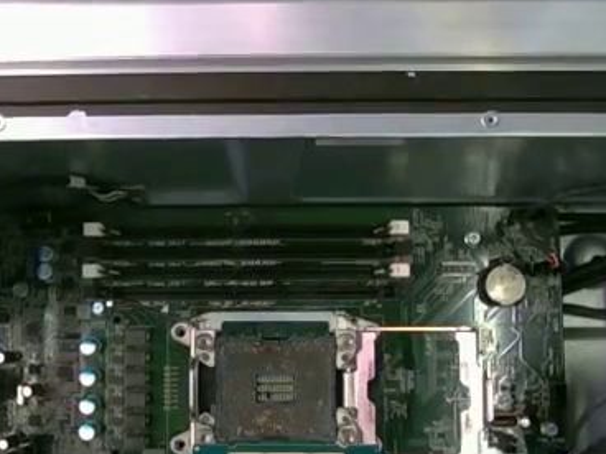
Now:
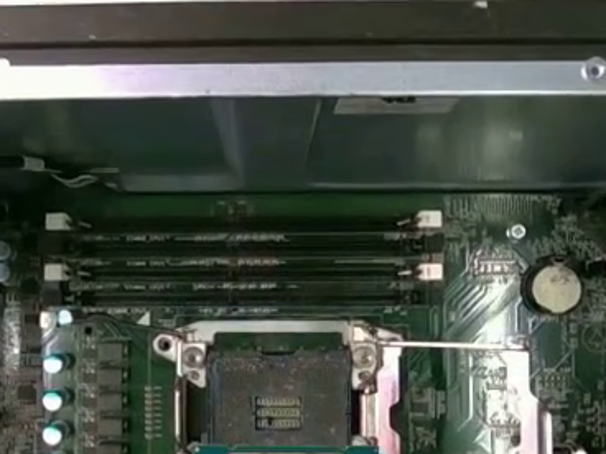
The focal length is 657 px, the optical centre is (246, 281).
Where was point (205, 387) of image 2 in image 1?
[214, 367]
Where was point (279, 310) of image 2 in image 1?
[276, 302]
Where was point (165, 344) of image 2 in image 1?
[181, 331]
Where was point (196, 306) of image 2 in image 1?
[207, 299]
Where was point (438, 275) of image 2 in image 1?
[407, 273]
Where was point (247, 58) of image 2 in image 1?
[251, 111]
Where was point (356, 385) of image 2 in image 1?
[340, 365]
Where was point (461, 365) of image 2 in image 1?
[427, 349]
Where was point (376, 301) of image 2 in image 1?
[356, 295]
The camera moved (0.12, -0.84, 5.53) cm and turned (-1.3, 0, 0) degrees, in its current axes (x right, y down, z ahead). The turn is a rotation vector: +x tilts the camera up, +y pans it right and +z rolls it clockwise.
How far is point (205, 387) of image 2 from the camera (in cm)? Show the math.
In image 1: (214, 367)
Lens distortion: small
Without the rotation = (214, 367) rotated by (1.3, 0, 0) degrees = (214, 352)
Disparity in y = 352 - 387 = -35 px
Pixels from centre = 352 - 281 = 71 px
Depth = (focal length × move down - pixels from centre × move ahead) / disparity = (657 × (-0.84) - 71 × 5.53) / (-35) = (-551.88 - 392.63) / (-35) = -944.51 / (-35) = 27.0 cm
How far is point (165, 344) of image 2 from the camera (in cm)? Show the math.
In image 1: (181, 331)
Lens distortion: small
Without the rotation = (181, 331) rotated by (1.3, 0, 0) degrees = (181, 316)
Disparity in y = 316 - 344 = -28 px
Pixels from centre = 316 - 281 = 35 px
Depth = (focal length × move down - pixels from centre × move ahead) / disparity = (657 × (-0.84) - 35 × 5.53) / (-28) = (-551.88 - 193.55) / (-28) = -745.43 / (-28) = 26.6 cm
